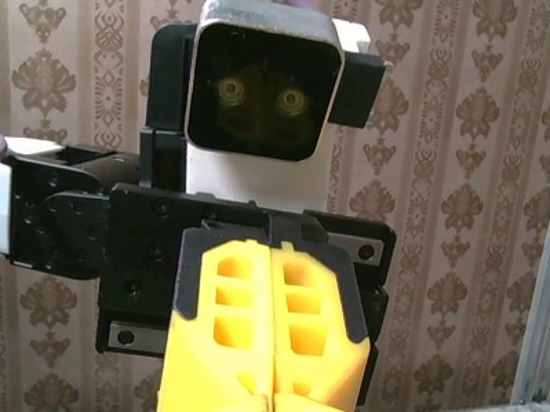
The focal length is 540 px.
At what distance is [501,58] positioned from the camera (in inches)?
29.41

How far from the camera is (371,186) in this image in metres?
0.743

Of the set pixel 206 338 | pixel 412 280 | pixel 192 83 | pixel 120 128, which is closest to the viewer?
pixel 206 338

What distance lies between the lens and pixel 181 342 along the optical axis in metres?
0.124

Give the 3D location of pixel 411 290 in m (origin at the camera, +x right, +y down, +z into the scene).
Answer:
(0.202, 0.125, 0.801)

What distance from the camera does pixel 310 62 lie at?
0.155 m

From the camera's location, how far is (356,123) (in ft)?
0.594

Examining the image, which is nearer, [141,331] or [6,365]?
[141,331]

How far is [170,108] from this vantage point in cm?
25.5

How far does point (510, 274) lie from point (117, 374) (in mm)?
604

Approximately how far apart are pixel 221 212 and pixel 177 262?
0.073ft

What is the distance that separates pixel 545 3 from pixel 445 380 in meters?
0.579

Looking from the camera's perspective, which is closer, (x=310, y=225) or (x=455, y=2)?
(x=310, y=225)

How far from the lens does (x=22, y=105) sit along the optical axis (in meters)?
0.607

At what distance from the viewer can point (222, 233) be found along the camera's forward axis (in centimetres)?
16.0

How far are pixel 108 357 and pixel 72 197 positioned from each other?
51.2 cm

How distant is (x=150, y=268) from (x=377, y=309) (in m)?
0.081

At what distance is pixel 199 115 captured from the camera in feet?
0.539

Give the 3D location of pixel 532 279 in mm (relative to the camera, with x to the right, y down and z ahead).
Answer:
(408, 116, 854)

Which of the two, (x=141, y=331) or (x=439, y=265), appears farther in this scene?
(x=439, y=265)

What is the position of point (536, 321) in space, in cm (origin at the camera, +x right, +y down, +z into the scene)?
(41.9, 18.6, 86.2)

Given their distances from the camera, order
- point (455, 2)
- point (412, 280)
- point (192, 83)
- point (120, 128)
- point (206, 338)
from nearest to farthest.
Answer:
point (206, 338), point (192, 83), point (120, 128), point (455, 2), point (412, 280)

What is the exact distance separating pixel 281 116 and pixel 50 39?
1.724 ft
